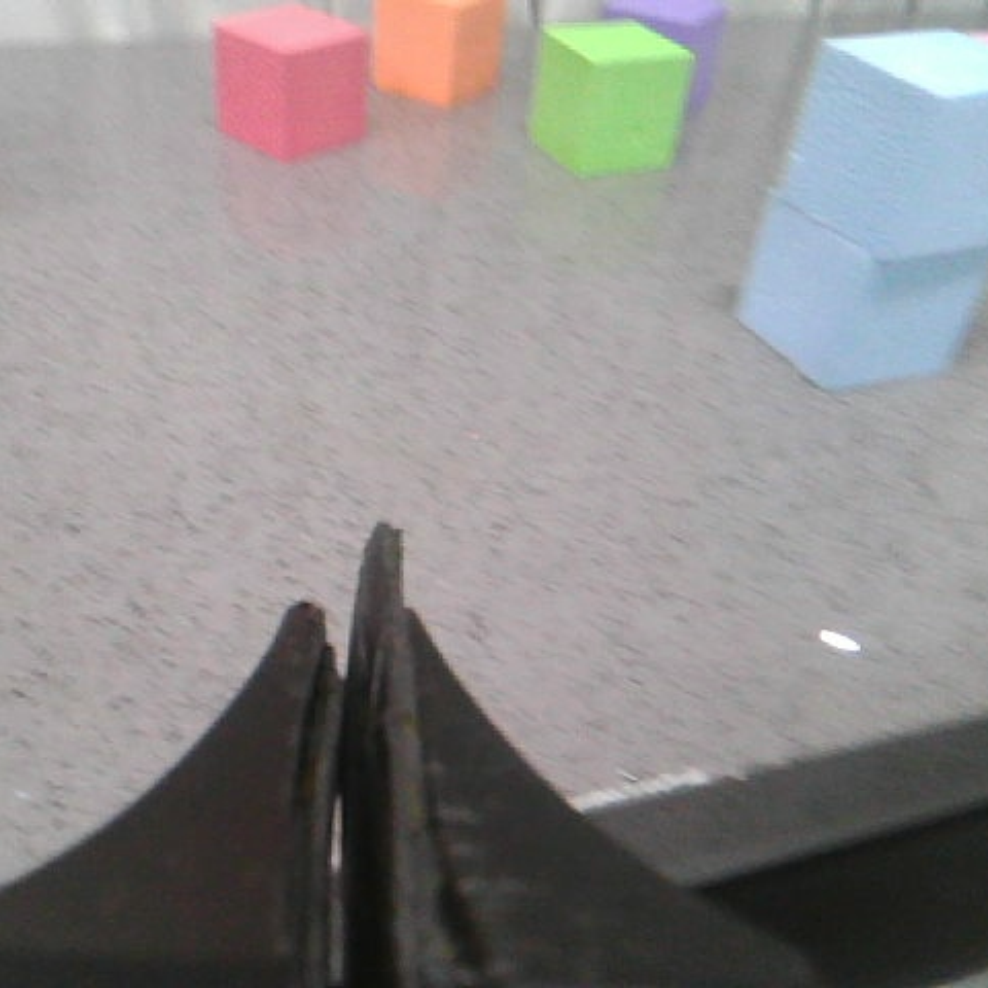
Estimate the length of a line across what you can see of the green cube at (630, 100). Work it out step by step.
True size ≈ 8.1 cm
Edge pixels: (536, 89), (683, 107)
Size in pixels = sqrt((683 - 536)^2 + (107 - 89)^2) = 148 px
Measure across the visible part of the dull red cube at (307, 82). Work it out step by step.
True size ≈ 8.3 cm
Edge pixels: (217, 82), (365, 82)
Size in pixels = 365 - 217 = 148 px
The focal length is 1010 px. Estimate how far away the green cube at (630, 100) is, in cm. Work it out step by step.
Depth = focal length * true size / size in pixels = 1010 * 8.1 / 148 = 55.3 cm
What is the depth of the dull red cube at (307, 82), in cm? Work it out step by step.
Depth = focal length * true size / size in pixels = 1010 * 8.3 / 148 = 56.6 cm
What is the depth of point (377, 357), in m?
0.408
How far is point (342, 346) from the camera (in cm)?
41.2
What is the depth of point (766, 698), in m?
0.278
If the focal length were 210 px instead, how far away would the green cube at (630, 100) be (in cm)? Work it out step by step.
Depth = focal length * true size / size in pixels = 210 * 8.1 / 148 = 11.5 cm
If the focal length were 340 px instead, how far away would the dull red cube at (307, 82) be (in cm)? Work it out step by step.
Depth = focal length * true size / size in pixels = 340 * 8.3 / 148 = 19.1 cm
